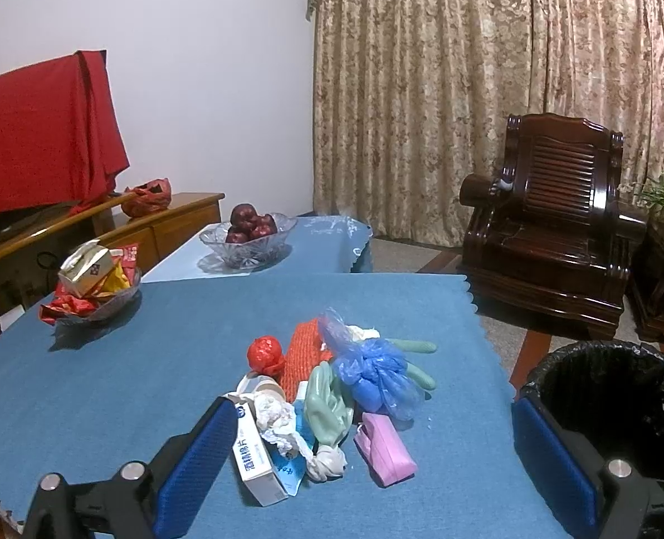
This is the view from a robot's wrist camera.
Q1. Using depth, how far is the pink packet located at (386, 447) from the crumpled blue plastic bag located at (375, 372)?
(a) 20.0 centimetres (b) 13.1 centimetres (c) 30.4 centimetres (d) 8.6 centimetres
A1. d

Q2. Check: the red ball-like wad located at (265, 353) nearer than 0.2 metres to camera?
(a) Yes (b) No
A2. b

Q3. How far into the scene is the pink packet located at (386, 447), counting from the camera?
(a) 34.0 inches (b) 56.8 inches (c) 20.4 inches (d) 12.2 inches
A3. d

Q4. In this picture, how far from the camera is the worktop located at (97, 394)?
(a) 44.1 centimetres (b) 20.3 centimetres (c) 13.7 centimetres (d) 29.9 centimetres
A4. a

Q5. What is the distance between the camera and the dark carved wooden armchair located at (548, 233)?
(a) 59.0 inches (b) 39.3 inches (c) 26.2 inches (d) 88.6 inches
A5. a

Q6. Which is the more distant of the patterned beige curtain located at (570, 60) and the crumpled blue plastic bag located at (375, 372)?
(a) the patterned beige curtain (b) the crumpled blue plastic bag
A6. a

